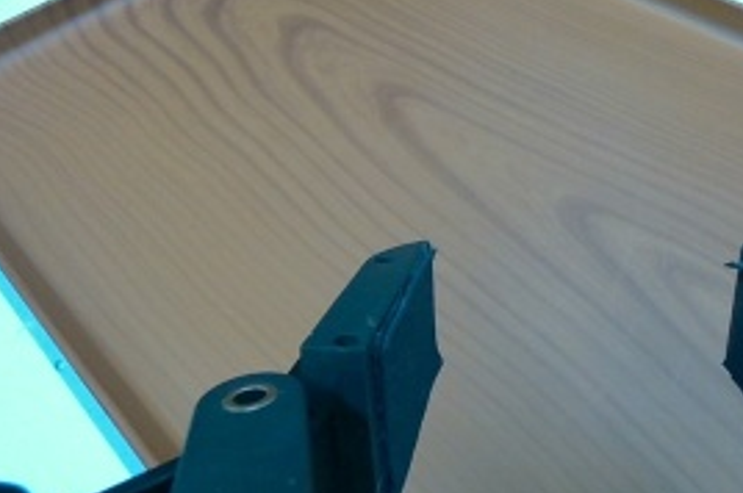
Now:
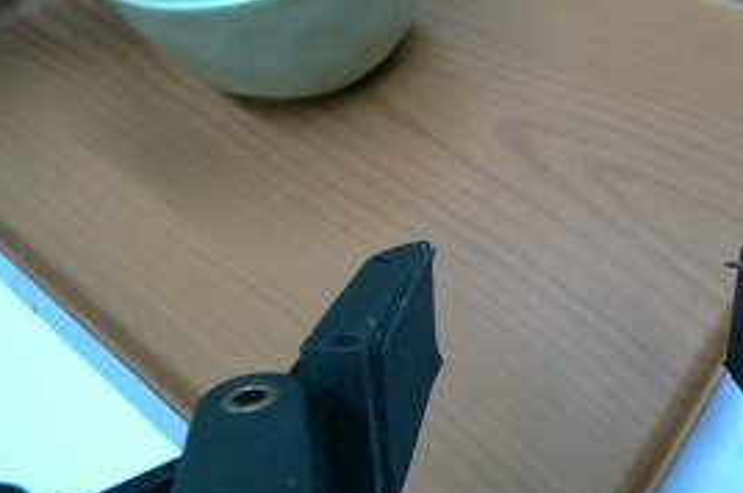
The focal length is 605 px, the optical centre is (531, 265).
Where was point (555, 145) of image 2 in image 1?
[624, 234]
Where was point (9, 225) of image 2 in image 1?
[39, 265]
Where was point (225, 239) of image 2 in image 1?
[259, 307]
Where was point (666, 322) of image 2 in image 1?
[739, 469]
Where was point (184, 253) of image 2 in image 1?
[213, 318]
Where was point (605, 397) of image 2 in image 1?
out of view
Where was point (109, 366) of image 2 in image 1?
[121, 442]
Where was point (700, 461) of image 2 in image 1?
out of view
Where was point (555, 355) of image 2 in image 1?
out of view
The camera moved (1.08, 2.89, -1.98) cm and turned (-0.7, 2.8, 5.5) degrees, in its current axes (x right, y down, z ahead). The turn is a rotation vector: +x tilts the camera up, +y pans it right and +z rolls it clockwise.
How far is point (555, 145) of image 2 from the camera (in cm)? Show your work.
Same point in image 1: (624, 234)
Lens distortion: small
Corrected for the turn = (624, 234) rotated by (0.7, -2.8, -5.5) degrees = (590, 219)
Parallax in y = 219 - 145 = 74 px
Pixels from centre = 219 - 265 = -46 px
Depth = (focal length × move down - pixels from centre × move ahead) / parallax = (605 × 2.89 - (-46) × (-1.98)) / 74 = (1748.45 - 91.08) / 74 = 1657.37 / 74 = 22.4 cm
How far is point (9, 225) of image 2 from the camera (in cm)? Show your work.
Same point in image 1: (39, 265)
Lens distortion: small
Corrected for the turn = (39, 265) rotated by (0.7, -2.8, -5.5) degrees = (-10, 308)
Parallax in y = 308 - 225 = 83 px
Pixels from centre = 308 - 265 = 43 px
Depth = (focal length × move down - pixels from centre × move ahead) / parallax = (605 × 2.89 - 43 × (-1.98)) / 83 = (1748.45 - (-85.14)) / 83 = 1833.59 / 83 = 22.1 cm
